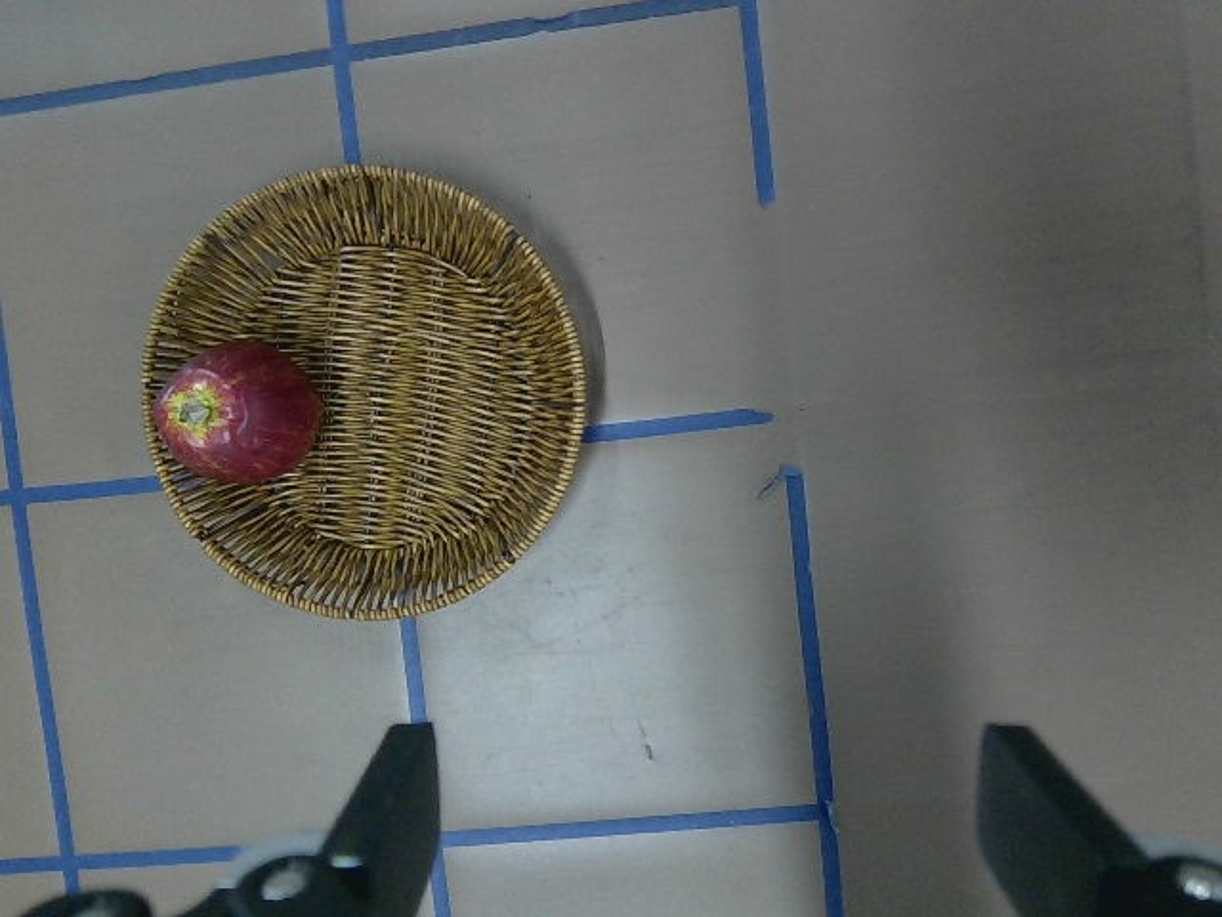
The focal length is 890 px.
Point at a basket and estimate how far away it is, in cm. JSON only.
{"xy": [426, 319], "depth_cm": 52.1}
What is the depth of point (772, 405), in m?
0.515
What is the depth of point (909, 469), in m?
0.511
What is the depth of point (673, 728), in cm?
52.7
